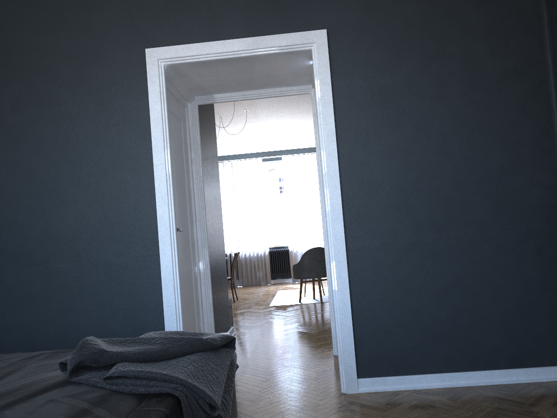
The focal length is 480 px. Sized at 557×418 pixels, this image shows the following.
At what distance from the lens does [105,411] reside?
4.12ft

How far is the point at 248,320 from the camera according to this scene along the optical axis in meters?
5.99

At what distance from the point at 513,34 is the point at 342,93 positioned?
1.11 metres

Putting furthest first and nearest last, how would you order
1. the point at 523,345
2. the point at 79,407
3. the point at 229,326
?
the point at 229,326, the point at 523,345, the point at 79,407

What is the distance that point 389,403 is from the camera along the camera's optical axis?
108 inches

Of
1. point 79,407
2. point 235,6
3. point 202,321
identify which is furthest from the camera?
point 202,321

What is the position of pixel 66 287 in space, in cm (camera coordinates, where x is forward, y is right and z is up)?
(313, -138, -46)

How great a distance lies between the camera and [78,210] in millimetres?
3144

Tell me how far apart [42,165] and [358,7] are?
2289 mm

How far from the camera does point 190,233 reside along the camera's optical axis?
151 inches

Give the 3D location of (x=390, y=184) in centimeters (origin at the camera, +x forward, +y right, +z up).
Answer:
(302, 70, 20)

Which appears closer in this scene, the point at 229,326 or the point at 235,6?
the point at 235,6

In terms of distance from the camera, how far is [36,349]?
313 cm

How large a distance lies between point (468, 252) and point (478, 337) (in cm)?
52

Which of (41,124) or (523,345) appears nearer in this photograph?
(523,345)

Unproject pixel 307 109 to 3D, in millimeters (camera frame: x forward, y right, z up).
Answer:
(7696, 456, 1716)

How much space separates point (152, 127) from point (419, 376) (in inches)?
90.2

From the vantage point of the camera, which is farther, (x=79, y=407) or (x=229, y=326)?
(x=229, y=326)

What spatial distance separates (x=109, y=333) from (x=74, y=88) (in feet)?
5.30

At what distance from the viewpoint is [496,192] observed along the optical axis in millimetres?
2974

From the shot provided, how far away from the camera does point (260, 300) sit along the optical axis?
7.83 meters

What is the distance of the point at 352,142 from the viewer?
3.04 meters

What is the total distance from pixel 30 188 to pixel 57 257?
1.62 feet
